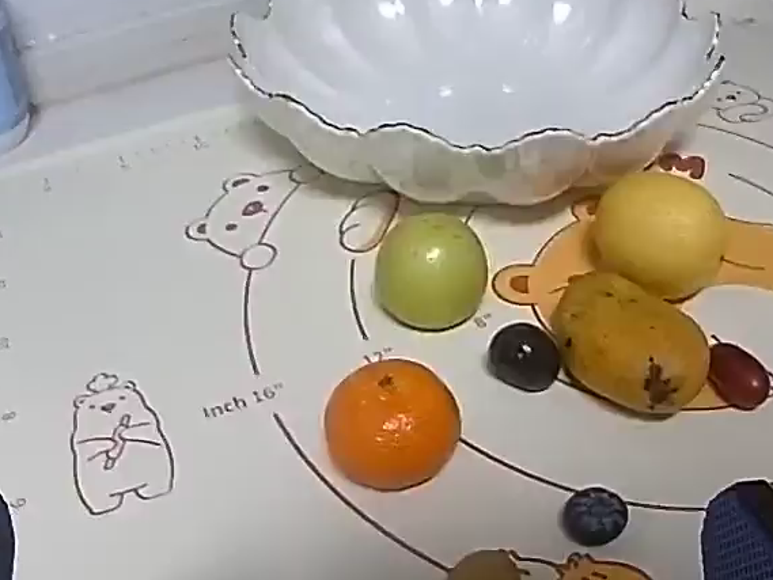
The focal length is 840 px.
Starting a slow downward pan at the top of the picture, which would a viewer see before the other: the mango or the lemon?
the lemon
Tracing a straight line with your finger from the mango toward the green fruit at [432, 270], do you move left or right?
left
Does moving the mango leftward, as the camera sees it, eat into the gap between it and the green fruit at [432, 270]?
yes
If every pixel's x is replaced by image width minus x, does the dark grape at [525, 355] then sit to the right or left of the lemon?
right
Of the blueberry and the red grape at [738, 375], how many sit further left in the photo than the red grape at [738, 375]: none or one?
one
